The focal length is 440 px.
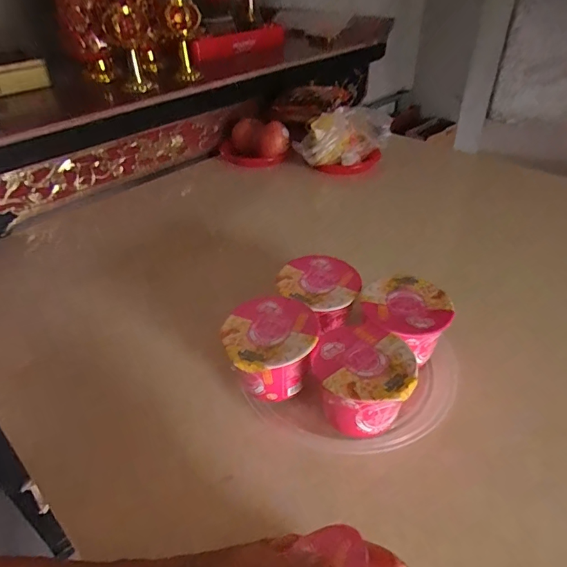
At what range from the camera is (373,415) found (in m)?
0.398

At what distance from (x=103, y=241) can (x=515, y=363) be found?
76.6 cm

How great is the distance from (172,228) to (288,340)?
608mm

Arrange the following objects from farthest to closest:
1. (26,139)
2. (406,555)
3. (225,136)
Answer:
(225,136) > (26,139) > (406,555)

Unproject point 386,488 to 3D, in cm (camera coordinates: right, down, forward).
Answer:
(9.2, 18.3, 39.1)

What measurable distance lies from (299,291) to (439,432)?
204 millimetres

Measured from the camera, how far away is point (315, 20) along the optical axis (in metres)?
1.355

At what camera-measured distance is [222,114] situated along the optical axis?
3.205ft

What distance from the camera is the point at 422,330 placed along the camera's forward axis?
44.8 centimetres

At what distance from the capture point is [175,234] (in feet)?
3.138

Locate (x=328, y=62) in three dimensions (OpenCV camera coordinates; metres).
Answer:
(0.122, -0.600, 1.191)

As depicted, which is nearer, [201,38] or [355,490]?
[355,490]

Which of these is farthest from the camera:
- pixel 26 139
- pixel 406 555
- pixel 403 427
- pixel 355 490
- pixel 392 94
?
pixel 392 94

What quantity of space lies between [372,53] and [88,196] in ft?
2.992

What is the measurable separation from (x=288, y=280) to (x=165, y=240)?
51.5 centimetres

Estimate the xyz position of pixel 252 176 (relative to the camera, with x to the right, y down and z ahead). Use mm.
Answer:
(-69, -240, 985)

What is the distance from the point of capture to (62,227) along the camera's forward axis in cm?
83.7

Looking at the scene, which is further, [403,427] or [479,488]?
[403,427]

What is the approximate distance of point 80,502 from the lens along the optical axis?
387 millimetres

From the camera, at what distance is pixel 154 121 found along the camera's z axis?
2.818ft

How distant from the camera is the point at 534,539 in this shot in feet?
1.159

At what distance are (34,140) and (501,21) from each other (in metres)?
2.468
